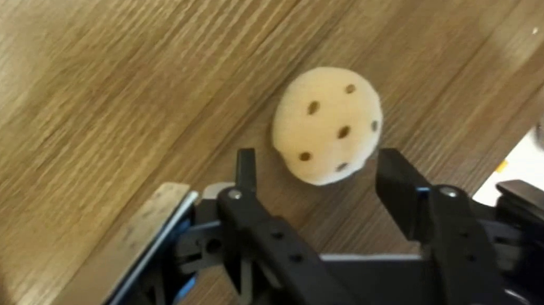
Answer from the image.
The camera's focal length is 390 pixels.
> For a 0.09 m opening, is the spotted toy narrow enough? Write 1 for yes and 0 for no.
1
